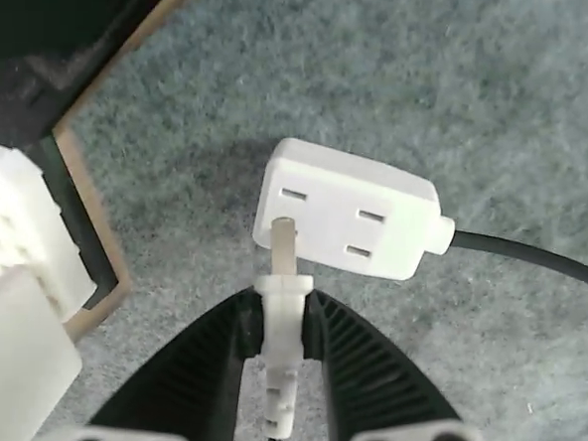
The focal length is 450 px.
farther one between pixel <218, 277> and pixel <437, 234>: pixel <218, 277>
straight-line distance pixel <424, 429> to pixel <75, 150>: 12.4 cm
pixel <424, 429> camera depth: 7.6 cm
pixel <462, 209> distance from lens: 13.6 cm
